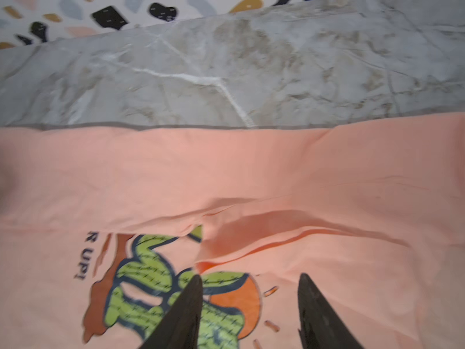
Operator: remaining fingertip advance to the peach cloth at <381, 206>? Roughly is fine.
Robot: 0.09 metres
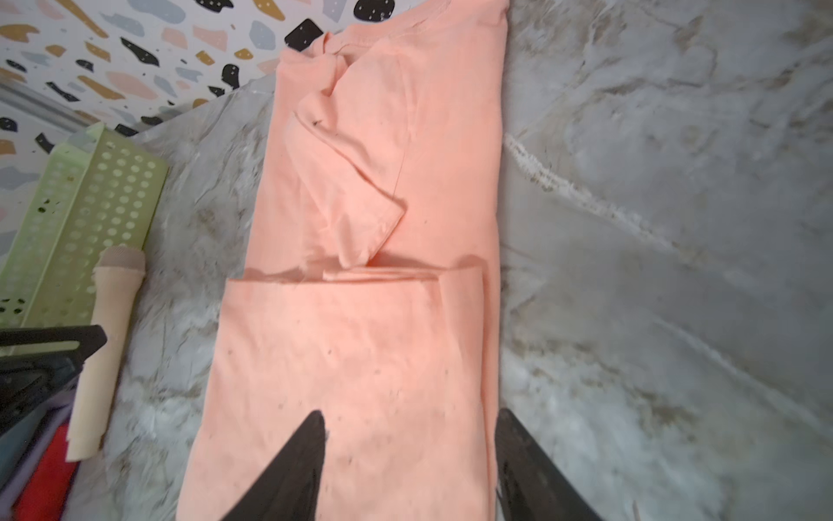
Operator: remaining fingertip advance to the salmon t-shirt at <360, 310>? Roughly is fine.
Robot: 0.11 metres
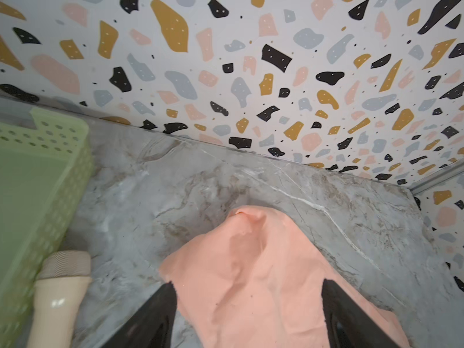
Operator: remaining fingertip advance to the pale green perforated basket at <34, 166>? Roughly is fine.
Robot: 0.21 metres
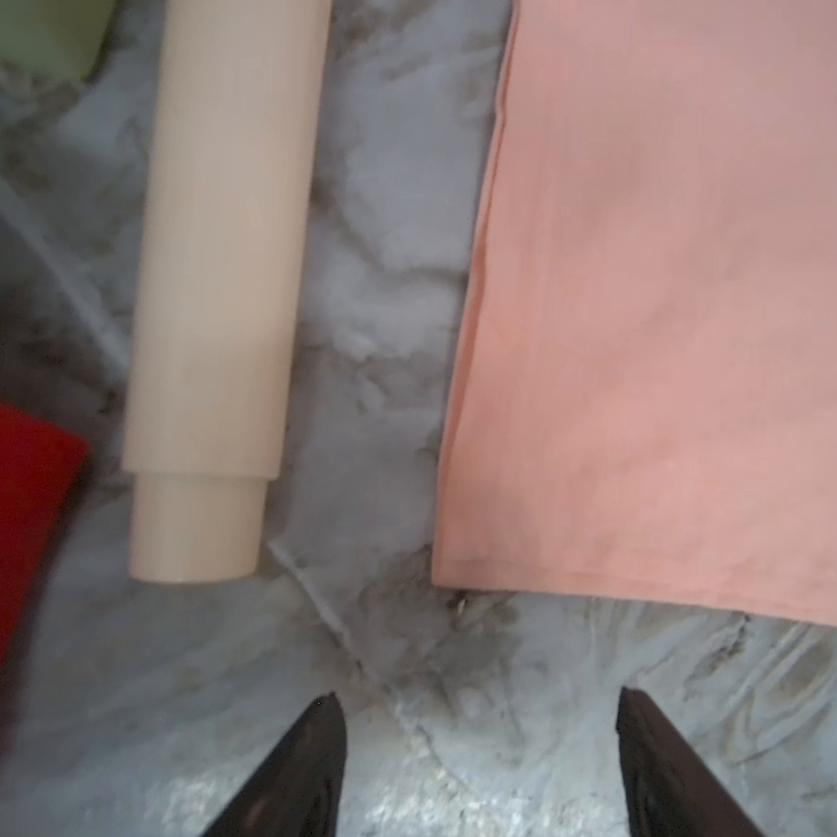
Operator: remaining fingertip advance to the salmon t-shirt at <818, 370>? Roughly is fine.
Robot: 0.10 metres
